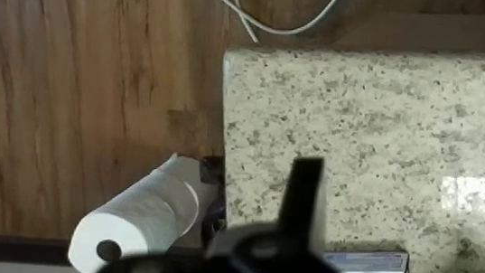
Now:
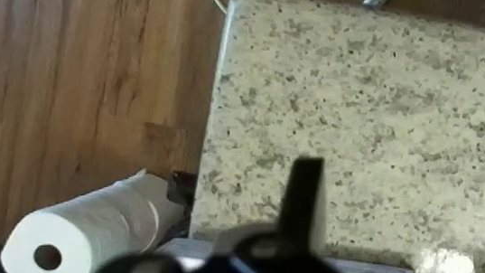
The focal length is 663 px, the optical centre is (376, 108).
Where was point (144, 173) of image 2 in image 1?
[175, 156]
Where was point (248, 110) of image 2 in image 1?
[255, 148]
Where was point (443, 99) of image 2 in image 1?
[409, 117]
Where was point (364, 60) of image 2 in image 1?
[340, 95]
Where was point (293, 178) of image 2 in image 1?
on the gripper
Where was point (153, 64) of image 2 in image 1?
[163, 56]
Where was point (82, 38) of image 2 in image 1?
[93, 42]
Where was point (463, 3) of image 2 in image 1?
out of view
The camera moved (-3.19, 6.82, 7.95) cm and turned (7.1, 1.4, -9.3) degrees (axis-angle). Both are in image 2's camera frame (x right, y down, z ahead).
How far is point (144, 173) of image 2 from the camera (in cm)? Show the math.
In image 1: (175, 156)
Lens distortion: small
Without the rotation = (175, 156) rotated by (-7.1, -1.4, 9.3) degrees = (142, 205)
Parallax in y = 205 - 173 = 32 px
Pixels from centre = 205 - 108 = 97 px
Depth = (focal length * move down - pixels from centre * move ahead) / parallax = (663 * 6.82 - 97 * 7.95) / 32 = (4521.66 - 771.15) / 32 = 3750.51 / 32 = 117.2 cm
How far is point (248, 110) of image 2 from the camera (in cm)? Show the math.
In image 1: (255, 148)
Lens distortion: small
Without the rotation = (255, 148) rotated by (-7.1, -1.4, 9.3) degrees = (225, 210)
Parallax in y = 210 - 110 = 100 px
Pixels from centre = 210 - 108 = 102 px
Depth = (focal length * move down - pixels from centre * move ahead) / parallax = (663 * 6.82 - 102 * 7.95) / 100 = (4521.66 - 810.9) / 100 = 3710.76 / 100 = 37.1 cm
